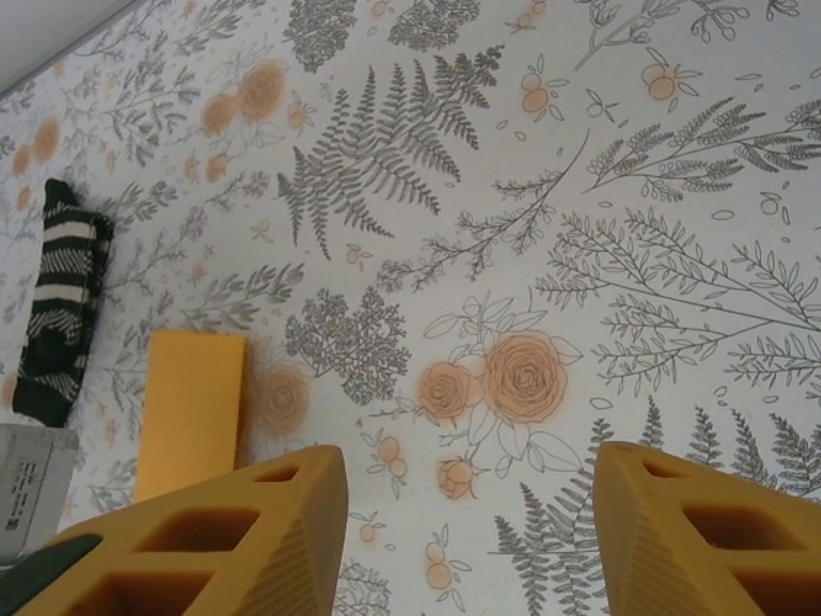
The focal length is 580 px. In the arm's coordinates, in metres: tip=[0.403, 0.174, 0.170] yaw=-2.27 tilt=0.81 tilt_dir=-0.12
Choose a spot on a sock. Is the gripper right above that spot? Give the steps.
Sock: pixel (76, 238)
Where the gripper would land: (664, 418)
Offset right in the picture ≈ -0.404 m
Offset up in the picture ≈ 0.117 m
Picture right, in the arm's axes = (cos(yaw), sin(yaw)) = (cos(-2.27), sin(-2.27)) = (-0.644, -0.765)
Picture up, in the arm's axes = (-sin(yaw), cos(yaw)) = (0.765, -0.644)
Move = offset right × picture right + offset up × picture up = -0.404 × (-0.644, -0.765) + 0.117 × (0.765, -0.644) = (0.350, 0.234) m
Target = tip + move = (0.403, 0.174) + (0.350, 0.234) = (0.753, 0.408) m
Distance to move = √(0.350² + 0.234²) = 0.421 m
Lined up (within 0.02 m)? 0.421 ≥ 0.02, so no
